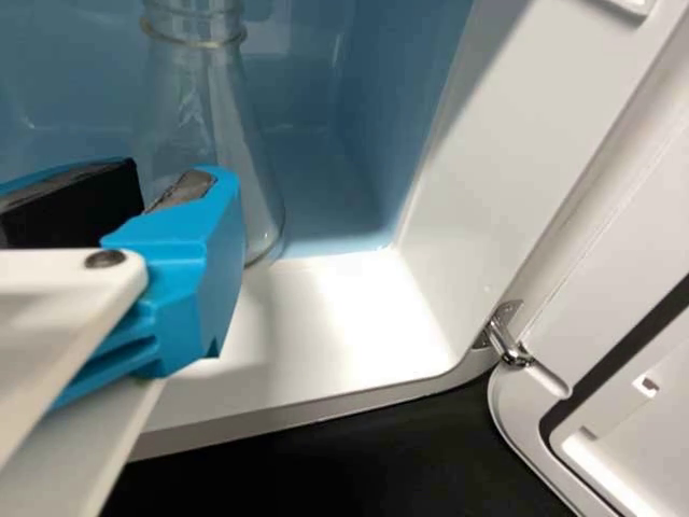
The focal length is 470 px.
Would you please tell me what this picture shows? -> A blue and white gripper is reaching towards a clear conical glass flask inside an open white compartment with a hinged door, above a black surface.
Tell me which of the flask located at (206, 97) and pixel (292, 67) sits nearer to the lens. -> The flask located at (206, 97) and pixel (292, 67) differ in depth, and the closer of them is the flask located at (206, 97).
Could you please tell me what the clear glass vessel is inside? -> The open white compartment.
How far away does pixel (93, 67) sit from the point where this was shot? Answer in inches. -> The distance from the camera to pixel (93, 67) is 10.4 inches.
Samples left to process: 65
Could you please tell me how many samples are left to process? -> 65 samples.
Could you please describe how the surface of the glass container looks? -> It is smooth, clear and see-through, with some shiny reflections.
